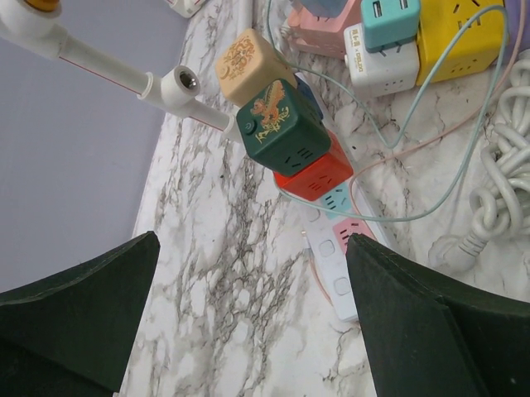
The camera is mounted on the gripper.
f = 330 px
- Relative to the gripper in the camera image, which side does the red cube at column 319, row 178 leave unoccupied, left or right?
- Left.
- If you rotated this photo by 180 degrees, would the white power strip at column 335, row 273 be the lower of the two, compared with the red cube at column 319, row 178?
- No.
